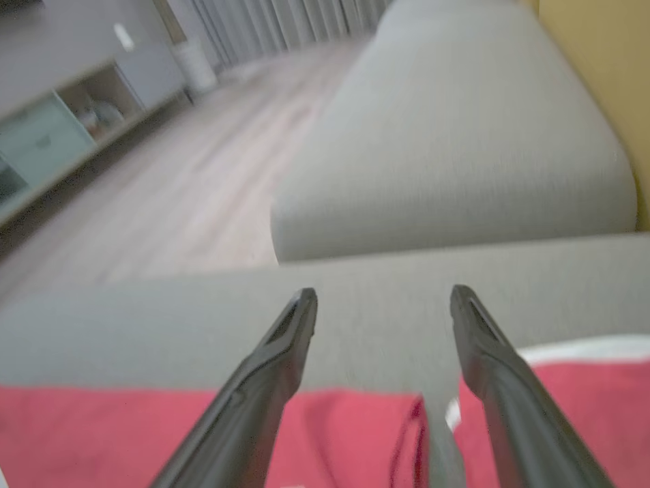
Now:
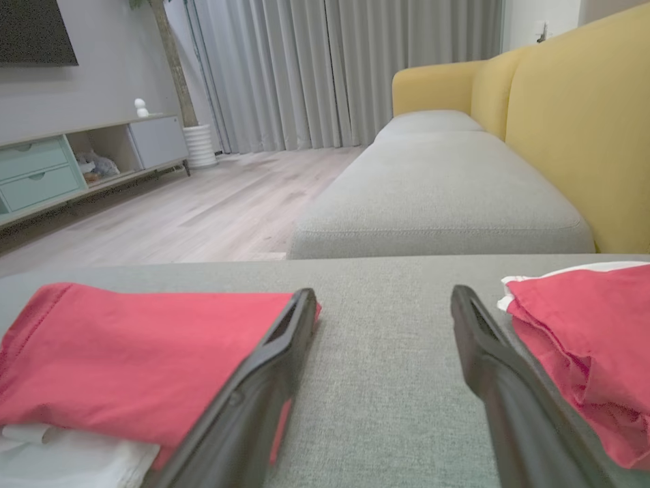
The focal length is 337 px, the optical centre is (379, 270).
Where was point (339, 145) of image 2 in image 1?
[345, 31]
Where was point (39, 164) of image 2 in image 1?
[40, 129]
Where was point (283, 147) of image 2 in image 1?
[284, 46]
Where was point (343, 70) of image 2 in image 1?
out of view
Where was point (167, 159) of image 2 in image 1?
[164, 92]
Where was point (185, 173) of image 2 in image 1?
[188, 102]
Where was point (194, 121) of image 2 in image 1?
[182, 35]
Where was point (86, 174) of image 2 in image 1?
[90, 126]
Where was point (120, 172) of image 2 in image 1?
[122, 116]
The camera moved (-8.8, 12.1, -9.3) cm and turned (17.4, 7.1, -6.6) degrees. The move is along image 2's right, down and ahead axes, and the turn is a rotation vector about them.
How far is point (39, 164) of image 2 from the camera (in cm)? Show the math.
Same point in image 1: (40, 129)
Lens distortion: too large to triangulate
Depth by eye ≈ 170.4 cm
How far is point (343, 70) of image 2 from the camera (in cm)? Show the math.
Same point in image 1: out of view, so can't triangulate
Depth by eye ≈ 327.8 cm
